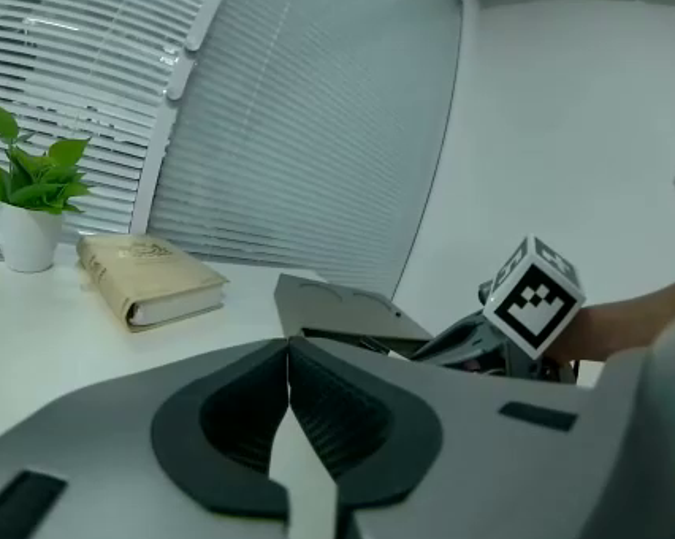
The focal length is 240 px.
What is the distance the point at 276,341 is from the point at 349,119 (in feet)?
2.276

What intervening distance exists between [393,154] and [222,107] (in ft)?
2.056

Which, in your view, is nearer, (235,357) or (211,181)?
(235,357)

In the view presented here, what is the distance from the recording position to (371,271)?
3.222 feet

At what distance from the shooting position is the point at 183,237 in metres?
0.434

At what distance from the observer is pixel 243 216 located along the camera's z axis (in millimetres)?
515

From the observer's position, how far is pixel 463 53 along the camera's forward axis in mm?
935

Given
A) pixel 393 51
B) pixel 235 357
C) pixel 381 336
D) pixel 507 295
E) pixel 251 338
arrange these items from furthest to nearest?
pixel 393 51 → pixel 381 336 → pixel 251 338 → pixel 507 295 → pixel 235 357

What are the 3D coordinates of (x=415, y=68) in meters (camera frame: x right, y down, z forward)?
(0.345, -0.759, 0.739)

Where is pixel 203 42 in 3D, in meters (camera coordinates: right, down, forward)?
(-0.245, -0.444, 0.289)

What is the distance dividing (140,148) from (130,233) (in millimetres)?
163

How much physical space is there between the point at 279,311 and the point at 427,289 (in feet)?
2.975

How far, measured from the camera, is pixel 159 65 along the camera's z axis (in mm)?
255

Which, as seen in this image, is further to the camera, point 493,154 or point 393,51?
point 493,154

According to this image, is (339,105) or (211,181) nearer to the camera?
(211,181)

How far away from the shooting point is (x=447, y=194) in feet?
3.500

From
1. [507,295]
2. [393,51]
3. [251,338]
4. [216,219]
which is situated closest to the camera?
[507,295]

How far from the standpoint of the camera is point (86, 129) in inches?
8.66

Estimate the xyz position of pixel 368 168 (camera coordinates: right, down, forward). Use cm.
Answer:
(11.0, -32.6, 74.6)

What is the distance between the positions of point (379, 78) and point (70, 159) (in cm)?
83.8

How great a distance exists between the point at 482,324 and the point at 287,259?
0.510 metres

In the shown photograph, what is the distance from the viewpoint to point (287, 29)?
1.261 ft

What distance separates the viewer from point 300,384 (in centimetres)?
10.3
